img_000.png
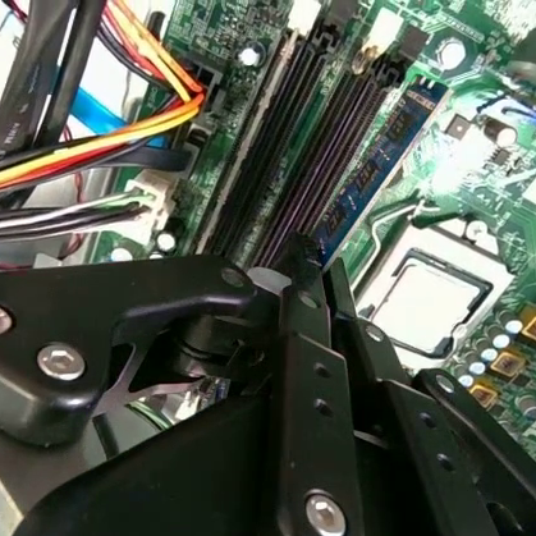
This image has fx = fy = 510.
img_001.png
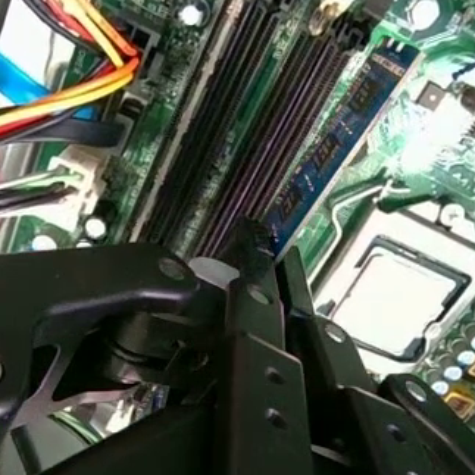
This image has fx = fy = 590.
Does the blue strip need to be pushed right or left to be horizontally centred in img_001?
left

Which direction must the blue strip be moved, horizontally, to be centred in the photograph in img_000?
left

